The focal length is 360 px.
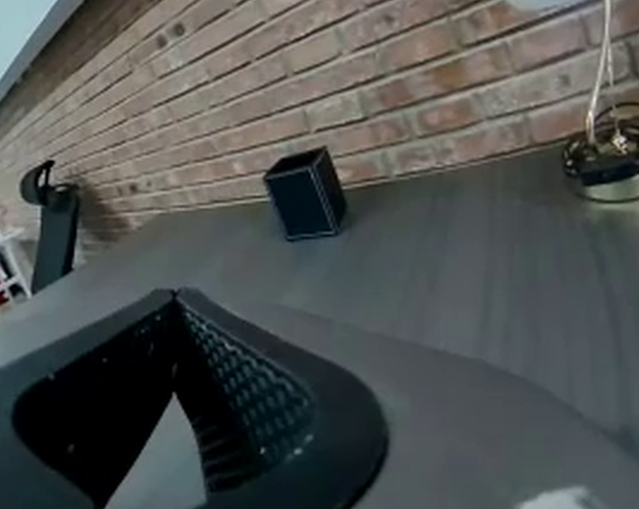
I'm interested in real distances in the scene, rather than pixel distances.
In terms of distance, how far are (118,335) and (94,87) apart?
1.112 m

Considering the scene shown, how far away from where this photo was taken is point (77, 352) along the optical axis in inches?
2.88

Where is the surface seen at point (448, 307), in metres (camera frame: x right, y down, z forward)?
(0.124, 0.053, 0.383)

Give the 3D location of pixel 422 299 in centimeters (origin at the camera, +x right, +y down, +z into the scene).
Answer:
(10.5, 4.8, 40.6)

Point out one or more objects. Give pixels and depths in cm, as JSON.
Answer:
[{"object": "pen holder", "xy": [305, 192], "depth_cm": 55.3}]

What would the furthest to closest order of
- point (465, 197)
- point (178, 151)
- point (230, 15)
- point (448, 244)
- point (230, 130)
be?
point (178, 151), point (230, 130), point (230, 15), point (465, 197), point (448, 244)

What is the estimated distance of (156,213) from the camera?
41.27 inches

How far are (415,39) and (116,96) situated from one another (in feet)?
2.653

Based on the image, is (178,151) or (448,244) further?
(178,151)

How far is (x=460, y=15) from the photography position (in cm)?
48.2

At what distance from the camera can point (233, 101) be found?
0.714 metres

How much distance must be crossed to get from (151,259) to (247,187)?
0.898ft

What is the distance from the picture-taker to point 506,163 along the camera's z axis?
0.567 meters

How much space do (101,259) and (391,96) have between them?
0.751 meters

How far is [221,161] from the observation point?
2.699 ft

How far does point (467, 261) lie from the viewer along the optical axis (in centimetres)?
42.9

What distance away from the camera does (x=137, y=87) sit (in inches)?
31.28
